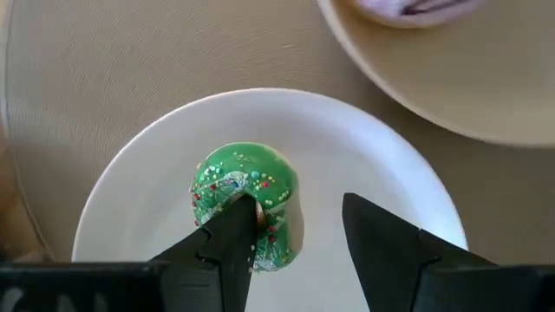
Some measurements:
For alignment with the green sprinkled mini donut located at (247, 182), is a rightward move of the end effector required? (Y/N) N
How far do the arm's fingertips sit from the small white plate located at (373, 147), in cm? Approximately 5 centimetres.
